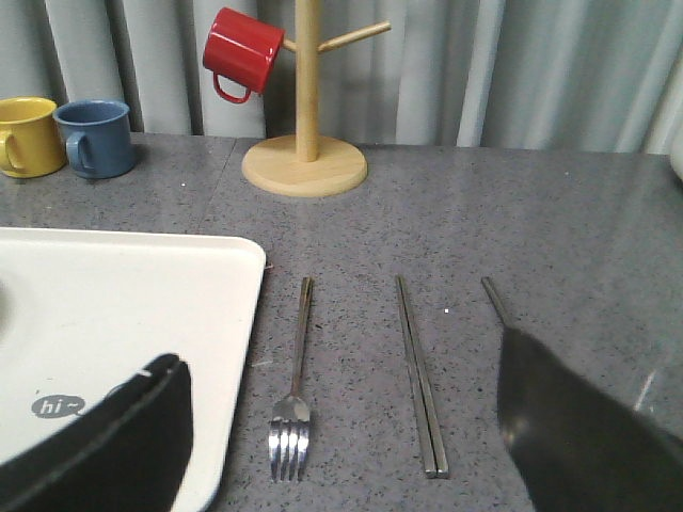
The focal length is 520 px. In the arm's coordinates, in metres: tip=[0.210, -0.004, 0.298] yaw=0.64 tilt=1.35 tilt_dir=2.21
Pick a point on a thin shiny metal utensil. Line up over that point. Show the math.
Thin shiny metal utensil: pixel (434, 463)
Where the gripper would land: below the picture
Offset right in the picture ≈ 0.052 m
Offset up in the picture ≈ 0.111 m
Picture right, in the arm's axes = (cos(yaw), sin(yaw)) = (cos(0.64), sin(0.64)) = (0.802, 0.597)
Picture up, in the arm's axes = (-sin(yaw), cos(yaw)) = (-0.597, 0.802)
Move = offset right × picture right + offset up × picture up = 0.052 × (0.802, 0.597) + 0.111 × (-0.597, 0.802) = (-0.025, 0.120) m
Target = tip + move = (0.210, -0.004) + (-0.025, 0.120) = (0.185, 0.116) m
Length of the move = √((-0.025)² + 0.120²) = 0.123 m
Lined up before moving (within 0.02 m)? 0.123 ≥ 0.02, so no
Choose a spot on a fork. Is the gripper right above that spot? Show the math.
Fork: pixel (288, 437)
Where the gripper would land: below the picture
Offset right in the picture ≈ -0.036 m
Offset up in the picture ≈ 0.125 m
Picture right, in the arm's axes = (cos(yaw), sin(yaw)) = (cos(0.64), sin(0.64)) = (0.802, 0.597)
Picture up, in the arm's axes = (-sin(yaw), cos(yaw)) = (-0.597, 0.802)
Move = offset right × picture right + offset up × picture up = -0.036 × (0.802, 0.597) + 0.125 × (-0.597, 0.802) = (-0.103, 0.079) m
Target = tip + move = (0.210, -0.004) + (-0.103, 0.079) = (0.107, 0.075) m
Length of the move = √((-0.103)² + 0.079²) = 0.130 m
Lined up (within 0.02 m)? 0.130 ≥ 0.02, so no
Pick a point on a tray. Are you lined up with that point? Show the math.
Tray: pixel (96, 303)
Where the gripper would land: below the picture
Offset right in the picture ≈ -0.195 m
Offset up in the picture ≈ 0.240 m
Picture right, in the arm's axes = (cos(yaw), sin(yaw)) = (cos(0.64), sin(0.64)) = (0.802, 0.597)
Picture up, in the arm's axes = (-sin(yaw), cos(yaw)) = (-0.597, 0.802)
Move = offset right × picture right + offset up × picture up = -0.195 × (0.802, 0.597) + 0.240 × (-0.597, 0.802) = (-0.300, 0.076) m
Target = tip + move = (0.210, -0.004) + (-0.300, 0.076) = (-0.090, 0.072) m
Length of the move = √((-0.300)² + 0.076²) = 0.309 m
Lined up (within 0.02 m)? 0.309 ≥ 0.02, so no
